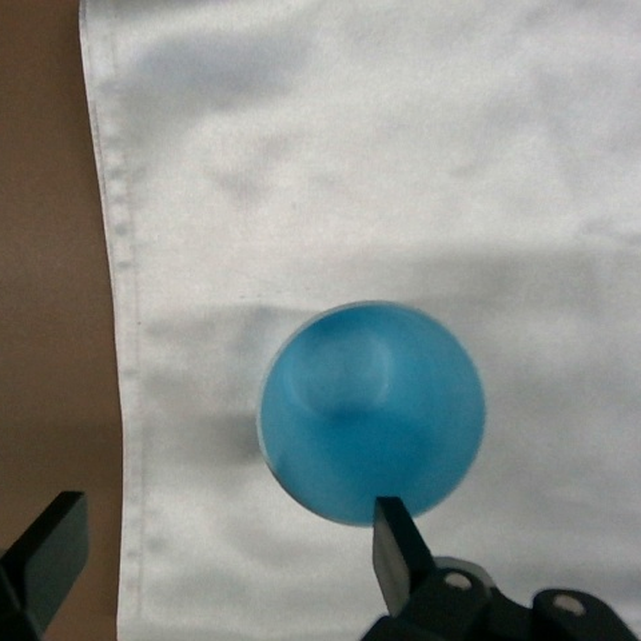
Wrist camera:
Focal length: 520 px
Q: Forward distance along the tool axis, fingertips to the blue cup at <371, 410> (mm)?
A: approx. 87 mm
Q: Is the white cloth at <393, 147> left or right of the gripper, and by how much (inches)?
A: right by 2.8 in
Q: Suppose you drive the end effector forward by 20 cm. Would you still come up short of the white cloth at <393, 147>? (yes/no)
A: no
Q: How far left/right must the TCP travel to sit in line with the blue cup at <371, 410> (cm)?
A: right by 6.3 cm
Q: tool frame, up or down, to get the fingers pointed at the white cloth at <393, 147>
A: up
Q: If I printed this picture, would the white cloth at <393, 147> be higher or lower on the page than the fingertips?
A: higher
